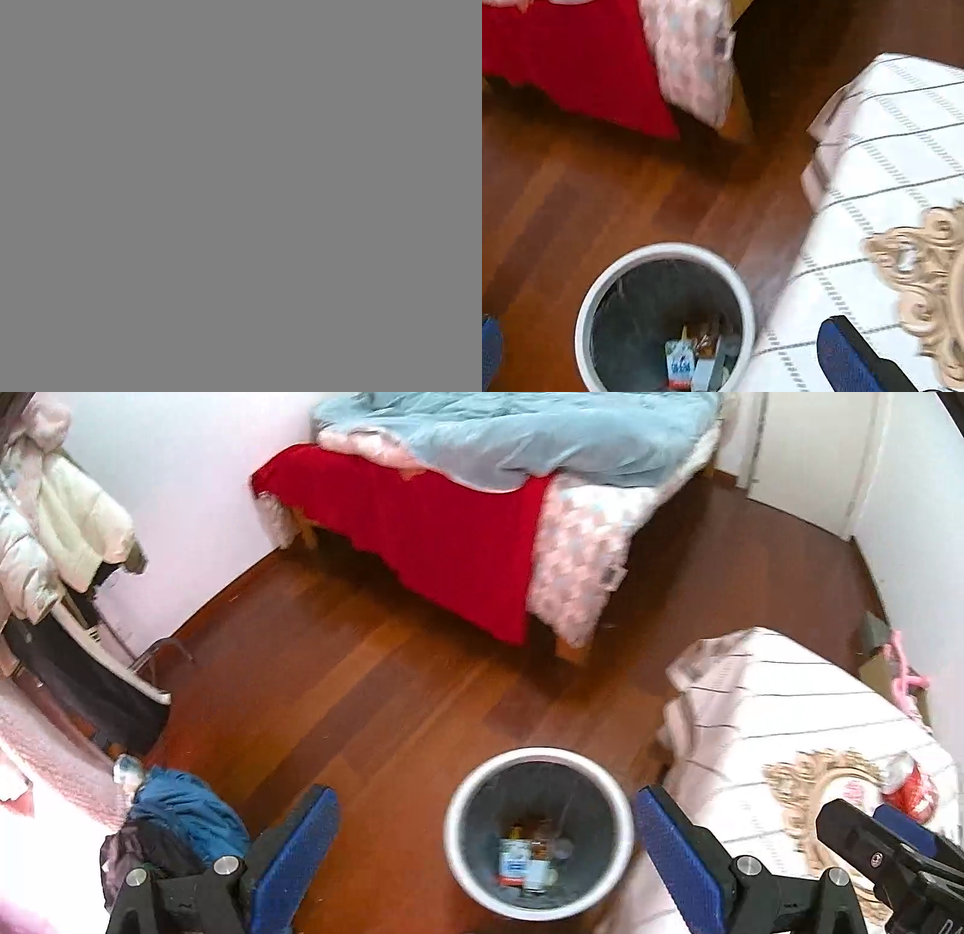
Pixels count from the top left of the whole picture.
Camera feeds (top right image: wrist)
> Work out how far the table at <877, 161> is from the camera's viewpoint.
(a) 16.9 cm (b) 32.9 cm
b
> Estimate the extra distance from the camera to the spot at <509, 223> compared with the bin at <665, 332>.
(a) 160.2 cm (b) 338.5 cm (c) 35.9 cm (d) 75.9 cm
c
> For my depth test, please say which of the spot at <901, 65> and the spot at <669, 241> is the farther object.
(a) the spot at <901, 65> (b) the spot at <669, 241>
b
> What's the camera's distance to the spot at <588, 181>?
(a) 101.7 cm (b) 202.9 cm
a
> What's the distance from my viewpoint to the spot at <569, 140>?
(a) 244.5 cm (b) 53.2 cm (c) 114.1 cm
c
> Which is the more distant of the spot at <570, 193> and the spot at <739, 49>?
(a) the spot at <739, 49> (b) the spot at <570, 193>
a
